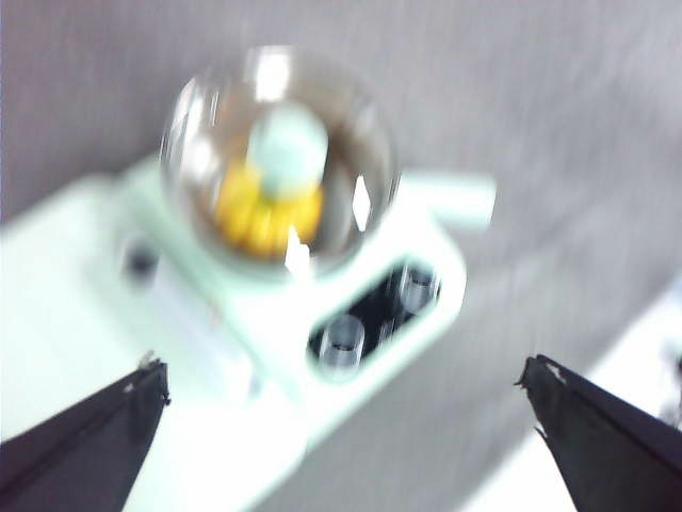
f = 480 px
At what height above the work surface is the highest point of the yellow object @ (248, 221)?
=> 154 millimeters
